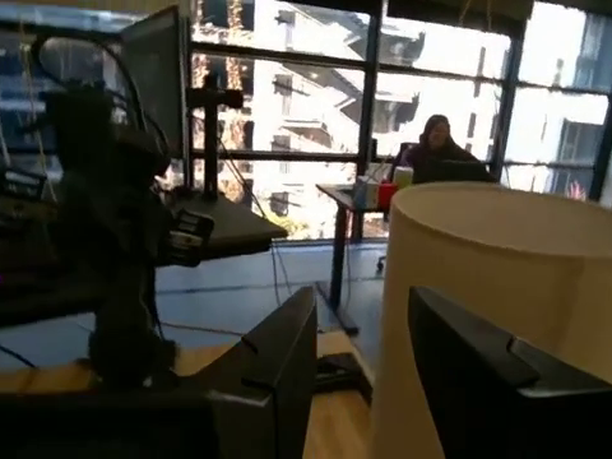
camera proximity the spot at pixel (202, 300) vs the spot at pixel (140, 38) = the spot at pixel (140, 38)
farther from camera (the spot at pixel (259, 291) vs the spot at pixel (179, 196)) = the spot at pixel (259, 291)
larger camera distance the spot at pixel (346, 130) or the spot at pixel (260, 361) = the spot at pixel (346, 130)
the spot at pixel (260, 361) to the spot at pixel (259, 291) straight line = 3.01 m
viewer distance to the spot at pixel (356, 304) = 2.84 m
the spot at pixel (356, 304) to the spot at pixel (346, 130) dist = 1.65 m
